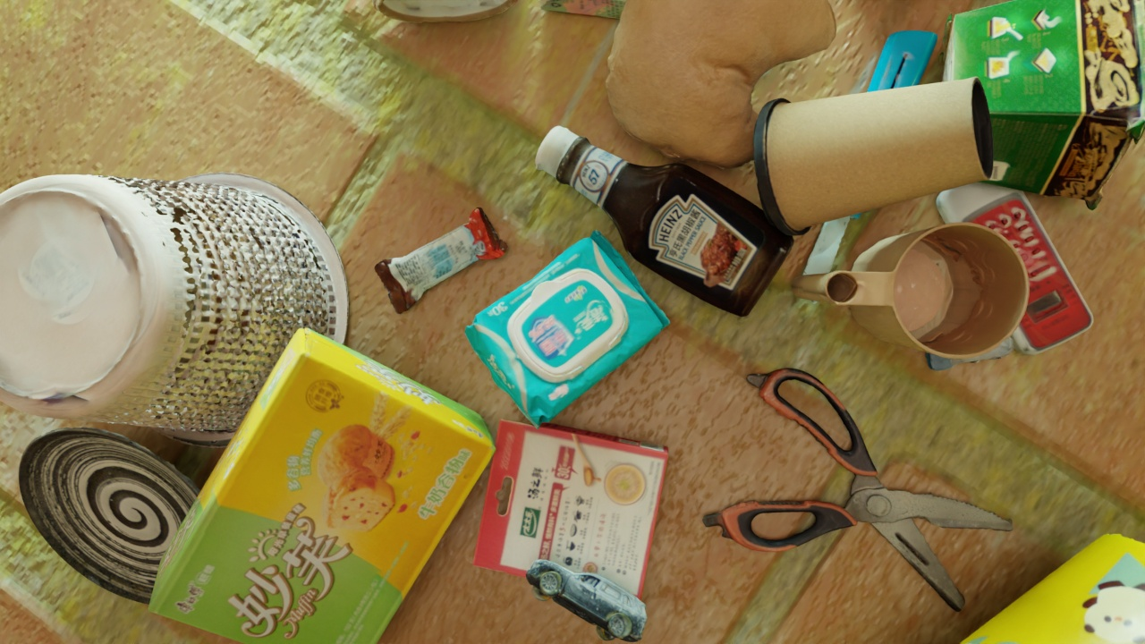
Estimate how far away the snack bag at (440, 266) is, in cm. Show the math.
Edge pixels: (386, 290), (495, 229)
Real size ≈ 9.8 cm
Size in pixels = sqrt((495 - 386)^2 + (290 - 229)^2) = 125 px
Focal length ≈ 820 px
Distance from the camera = focal length * real size / size in pixels = 820 * 9.8 / 125 = 64.3 cm
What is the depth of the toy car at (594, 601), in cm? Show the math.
Edge pixels: (532, 563), (642, 633)
Real size ≈ 9.1 cm
Size in pixels = sqrt((642 - 532)^2 + (633 - 563)^2) = 130 px
Distance from the camera = focal length * real size / size in pixels = 820 * 9.1 / 130 = 57.4 cm
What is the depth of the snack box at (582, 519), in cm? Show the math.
Edge pixels: (486, 487), (656, 519)
Real size ≈ 13.0 cm
Size in pixels = sqrt((656 - 486)^2 + (519 - 487)^2) = 173 px
Distance from the camera = focal length * real size / size in pixels = 820 * 13.0 / 173 = 61.6 cm
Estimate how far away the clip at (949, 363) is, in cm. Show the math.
Edge pixels: (927, 363), (1015, 346)
Real size ≈ 6.5 cm
Size in pixels = sqrt((1015 - 927)^2 + (363 - 346)^2) = 90 px
Distance from the camera = focal length * real size / size in pixels = 820 * 6.5 / 90 = 59.2 cm
